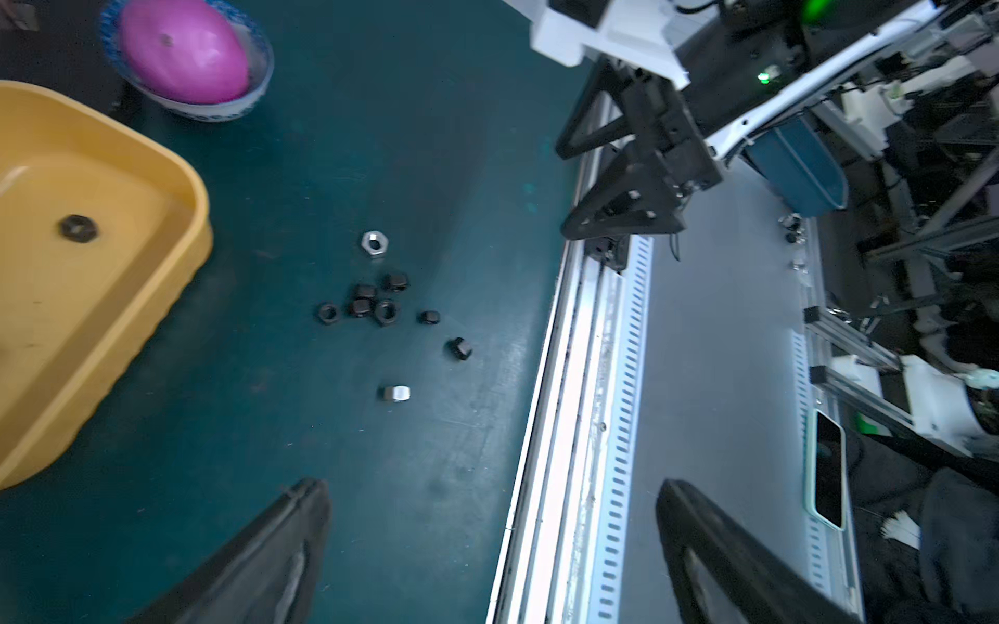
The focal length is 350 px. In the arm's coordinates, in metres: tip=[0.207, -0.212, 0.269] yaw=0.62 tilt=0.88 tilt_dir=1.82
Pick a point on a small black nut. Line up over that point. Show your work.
Small black nut: pixel (459, 345)
Where the gripper would land: (379, 453)
Error right in the picture ≈ 0.068 m
Error up in the picture ≈ 0.097 m
Picture right, in the arm's axes = (cos(yaw), sin(yaw)) = (cos(0.62), sin(0.62)) = (0.814, 0.581)
Picture up, in the arm's axes = (-sin(yaw), cos(yaw)) = (-0.581, 0.814)
Move = error right × picture right + error up × picture up = 0.068 × (0.814, 0.581) + 0.097 × (-0.581, 0.814) = (-0.001, 0.118) m
New position = tip + move = (0.207, -0.212) + (-0.001, 0.118) = (0.206, -0.094) m
Length of the move = √((-0.001)² + 0.118²) = 0.118 m
Lined up before the move (within 0.02 m)? 0.118 ≥ 0.02, so no
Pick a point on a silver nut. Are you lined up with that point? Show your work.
Silver nut: pixel (372, 241)
Where the gripper would land: (379, 453)
Error right in the picture ≈ -0.028 m
Error up in the picture ≈ 0.193 m
Picture right, in the arm's axes = (cos(yaw), sin(yaw)) = (cos(0.62), sin(0.62)) = (0.814, 0.581)
Picture up, in the arm's axes = (-sin(yaw), cos(yaw)) = (-0.581, 0.814)
Move = error right × picture right + error up × picture up = -0.028 × (0.814, 0.581) + 0.193 × (-0.581, 0.814) = (-0.135, 0.141) m
New position = tip + move = (0.207, -0.212) + (-0.135, 0.141) = (0.072, -0.071) m
Length of the move = √((-0.135)² + 0.141²) = 0.195 m
Lined up (within 0.02 m)? 0.195 ≥ 0.02, so no
